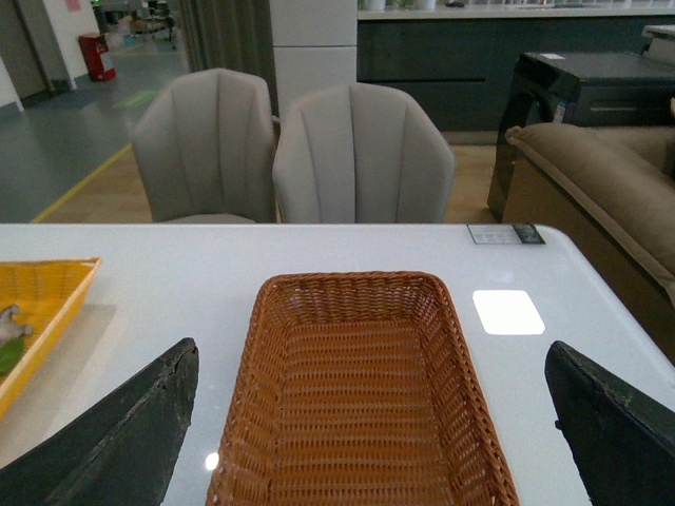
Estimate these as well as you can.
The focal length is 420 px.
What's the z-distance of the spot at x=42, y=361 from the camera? 0.522 metres
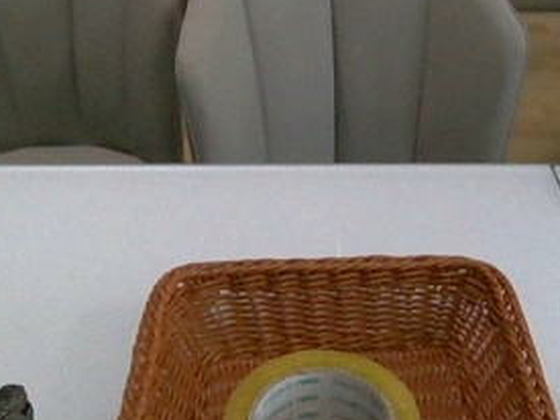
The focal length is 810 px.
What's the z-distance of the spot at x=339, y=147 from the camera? 1.139 metres
